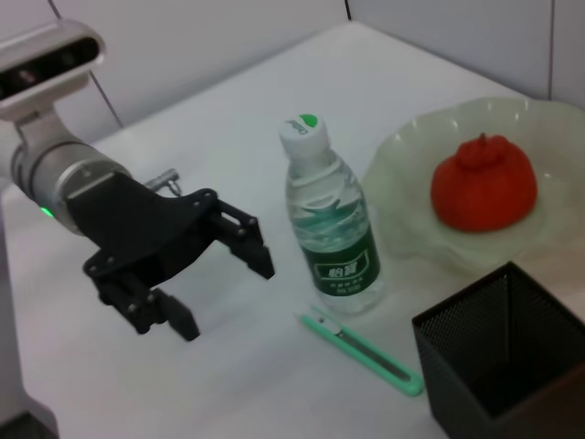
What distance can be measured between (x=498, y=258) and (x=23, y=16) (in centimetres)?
66.8

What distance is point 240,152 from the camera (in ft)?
2.359

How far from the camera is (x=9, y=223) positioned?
737 millimetres

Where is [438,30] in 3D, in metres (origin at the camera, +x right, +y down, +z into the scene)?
(0.181, -0.247, 0.723)

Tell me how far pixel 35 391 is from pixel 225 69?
0.563 m

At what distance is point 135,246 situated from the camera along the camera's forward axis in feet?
1.090

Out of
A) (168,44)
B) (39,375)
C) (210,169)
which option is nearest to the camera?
(39,375)

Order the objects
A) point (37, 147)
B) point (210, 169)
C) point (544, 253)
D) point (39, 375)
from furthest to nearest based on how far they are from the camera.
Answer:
point (210, 169) → point (39, 375) → point (544, 253) → point (37, 147)

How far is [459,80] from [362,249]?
0.370 metres

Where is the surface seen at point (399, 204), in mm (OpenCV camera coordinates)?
(95, -15, 520)

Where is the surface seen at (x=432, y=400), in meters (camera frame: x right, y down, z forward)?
(0.086, 0.115, 0.357)

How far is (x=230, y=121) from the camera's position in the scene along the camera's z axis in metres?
0.788

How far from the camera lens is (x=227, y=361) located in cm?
47.3

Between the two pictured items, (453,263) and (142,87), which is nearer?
(453,263)

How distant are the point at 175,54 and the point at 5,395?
2.527ft

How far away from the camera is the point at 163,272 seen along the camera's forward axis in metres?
0.337

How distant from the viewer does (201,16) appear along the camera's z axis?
2.717ft

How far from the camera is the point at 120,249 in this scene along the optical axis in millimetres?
334

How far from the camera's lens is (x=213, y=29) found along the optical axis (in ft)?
2.773

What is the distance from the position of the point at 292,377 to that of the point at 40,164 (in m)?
0.247

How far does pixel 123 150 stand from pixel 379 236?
0.453 m

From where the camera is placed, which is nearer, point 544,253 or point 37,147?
point 37,147

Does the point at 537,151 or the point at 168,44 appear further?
the point at 168,44
